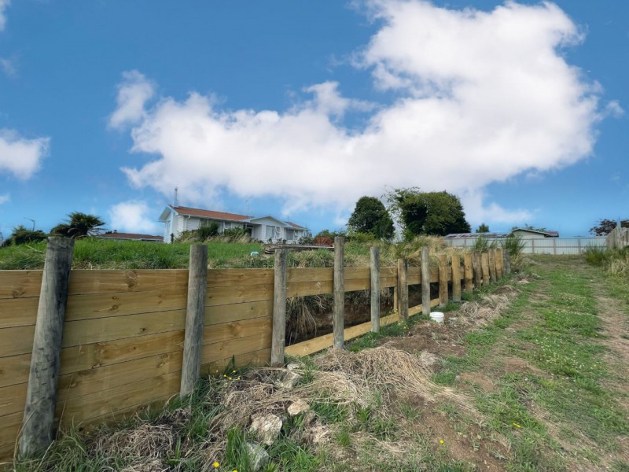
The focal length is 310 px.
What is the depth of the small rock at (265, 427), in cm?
236.3
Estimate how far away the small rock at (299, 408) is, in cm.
262.8
